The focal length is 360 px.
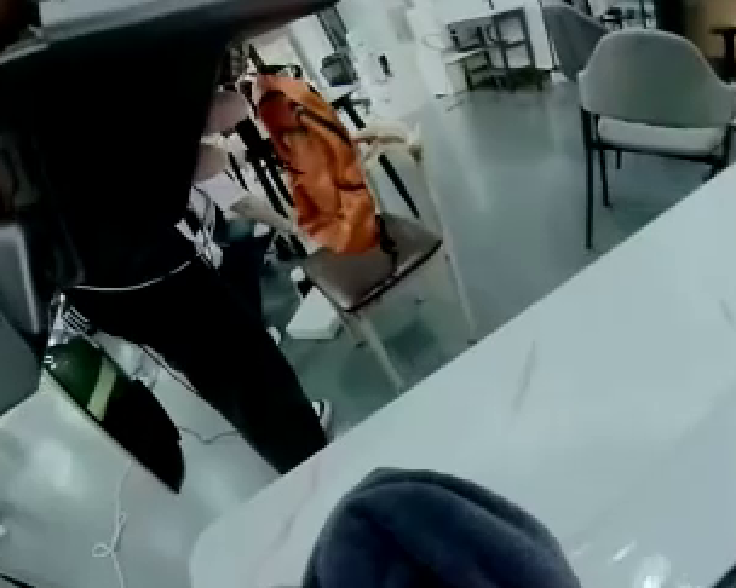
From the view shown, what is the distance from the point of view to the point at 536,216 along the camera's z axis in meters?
1.657

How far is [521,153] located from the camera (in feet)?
7.310

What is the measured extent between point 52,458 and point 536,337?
3.058m

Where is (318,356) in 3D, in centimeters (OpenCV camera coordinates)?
(-20.5, 25.2, 148.6)

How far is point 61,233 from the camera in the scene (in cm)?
9.9

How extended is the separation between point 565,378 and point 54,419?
11.420ft

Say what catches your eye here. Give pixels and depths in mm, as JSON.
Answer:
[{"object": "dark blue cloth", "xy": [427, 569], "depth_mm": 78}]

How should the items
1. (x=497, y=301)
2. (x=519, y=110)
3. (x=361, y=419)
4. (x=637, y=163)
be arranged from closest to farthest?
(x=361, y=419) → (x=497, y=301) → (x=637, y=163) → (x=519, y=110)

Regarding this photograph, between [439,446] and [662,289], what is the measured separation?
0.610 ft

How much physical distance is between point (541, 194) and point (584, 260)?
1.927 feet

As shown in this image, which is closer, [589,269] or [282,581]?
[282,581]

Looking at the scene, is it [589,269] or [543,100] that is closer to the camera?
[589,269]

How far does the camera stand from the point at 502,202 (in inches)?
73.40

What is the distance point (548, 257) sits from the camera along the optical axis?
4.642 feet

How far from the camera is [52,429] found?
2207 mm

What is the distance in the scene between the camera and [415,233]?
3.507ft

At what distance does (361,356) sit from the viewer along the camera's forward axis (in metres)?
1.386

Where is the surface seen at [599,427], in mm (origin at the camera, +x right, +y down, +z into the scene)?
(126, 65, 168)
